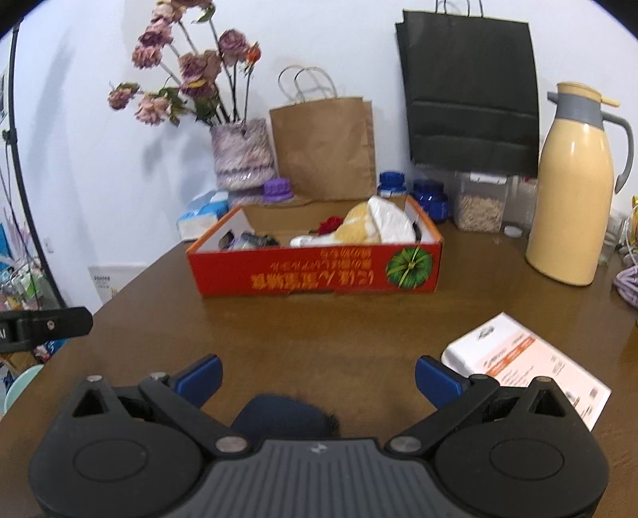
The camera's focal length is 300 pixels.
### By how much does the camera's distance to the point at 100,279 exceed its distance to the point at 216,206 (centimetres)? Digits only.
39.1

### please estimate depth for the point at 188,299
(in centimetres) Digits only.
40.0

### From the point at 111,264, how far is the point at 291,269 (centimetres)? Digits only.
99.9

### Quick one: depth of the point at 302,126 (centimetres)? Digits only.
53.3

